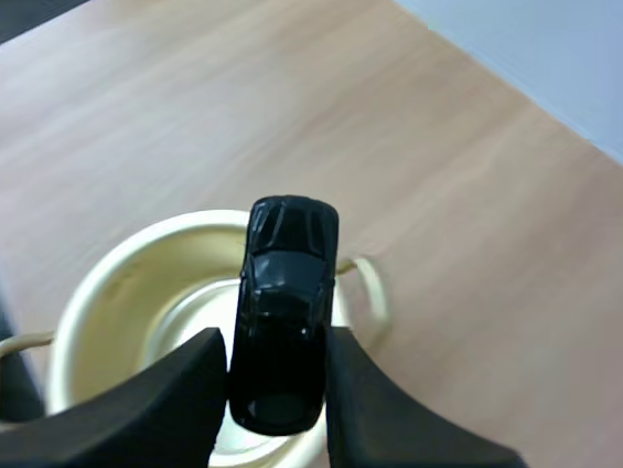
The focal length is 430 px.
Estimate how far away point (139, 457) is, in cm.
6.7
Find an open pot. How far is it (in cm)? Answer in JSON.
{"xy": [114, 255], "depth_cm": 25.8}
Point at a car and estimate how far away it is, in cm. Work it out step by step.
Pixel: (287, 291)
Opposite edges: (271, 435), (298, 196)
Size in the image = √((298 − 271)² + (435 − 196)²) = 241 px
Physical size ≈ 6.5 cm
Distance = focal length × physical size / size in the image = 430 × 6.5 / 241 = 11.6 cm
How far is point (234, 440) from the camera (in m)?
0.240
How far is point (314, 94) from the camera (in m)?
0.400
